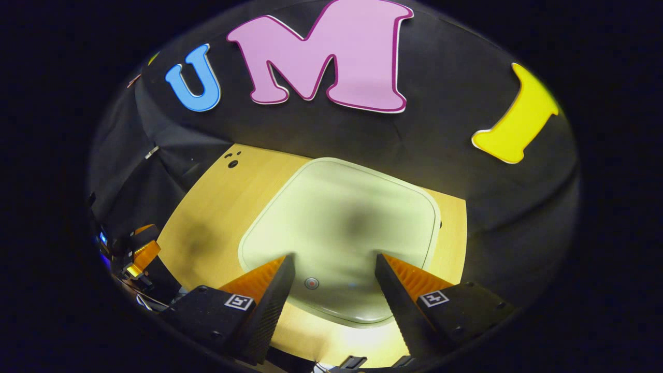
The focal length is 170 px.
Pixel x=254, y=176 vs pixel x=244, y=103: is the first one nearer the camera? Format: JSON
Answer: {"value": false}
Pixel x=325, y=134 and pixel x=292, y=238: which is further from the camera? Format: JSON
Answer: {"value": "pixel x=325, y=134"}
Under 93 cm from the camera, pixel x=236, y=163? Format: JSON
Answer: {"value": true}
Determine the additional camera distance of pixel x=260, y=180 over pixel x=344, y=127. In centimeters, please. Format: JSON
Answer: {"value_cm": 22.7}
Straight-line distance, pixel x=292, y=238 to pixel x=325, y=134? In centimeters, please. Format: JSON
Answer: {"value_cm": 32.5}
